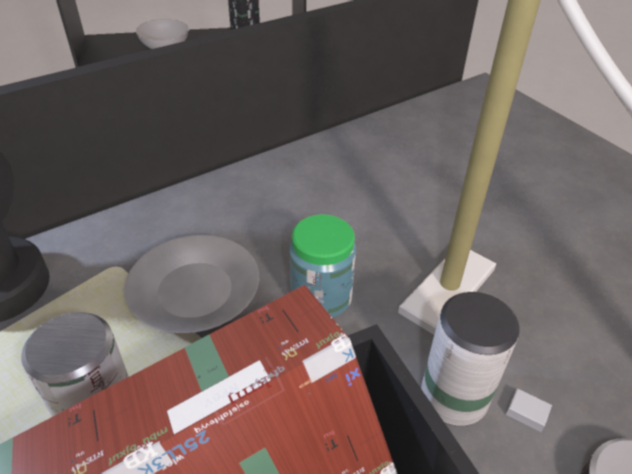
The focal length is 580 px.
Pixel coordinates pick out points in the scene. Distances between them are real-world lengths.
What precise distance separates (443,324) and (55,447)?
0.297m

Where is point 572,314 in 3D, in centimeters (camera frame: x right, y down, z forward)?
(28.7, 8.7, 63.4)

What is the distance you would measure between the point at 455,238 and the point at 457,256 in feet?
0.076

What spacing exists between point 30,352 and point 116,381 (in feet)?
0.221

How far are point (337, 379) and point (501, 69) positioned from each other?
0.963ft

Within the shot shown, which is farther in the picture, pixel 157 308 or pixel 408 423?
pixel 157 308

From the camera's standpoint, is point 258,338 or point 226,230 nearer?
point 258,338

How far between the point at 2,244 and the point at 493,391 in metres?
0.500

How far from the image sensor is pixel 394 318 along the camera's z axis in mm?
627

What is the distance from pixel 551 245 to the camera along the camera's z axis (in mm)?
714

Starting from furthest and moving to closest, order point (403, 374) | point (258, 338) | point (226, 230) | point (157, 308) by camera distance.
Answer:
point (226, 230)
point (157, 308)
point (403, 374)
point (258, 338)

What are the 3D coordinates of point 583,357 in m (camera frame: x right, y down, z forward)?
(0.280, 0.127, 0.592)

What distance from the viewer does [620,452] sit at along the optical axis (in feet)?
1.576

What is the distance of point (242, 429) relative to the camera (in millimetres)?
292

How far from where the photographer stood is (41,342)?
45.1 centimetres

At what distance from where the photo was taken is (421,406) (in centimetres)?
41.6

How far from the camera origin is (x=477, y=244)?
2.341 feet

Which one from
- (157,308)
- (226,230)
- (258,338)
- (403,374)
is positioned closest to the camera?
(258,338)

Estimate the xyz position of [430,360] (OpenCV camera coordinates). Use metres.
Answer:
(0.103, 0.111, 0.515)

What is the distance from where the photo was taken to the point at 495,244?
2.346 ft

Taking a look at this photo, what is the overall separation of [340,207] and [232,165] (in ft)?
0.570

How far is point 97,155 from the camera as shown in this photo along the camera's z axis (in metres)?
0.766
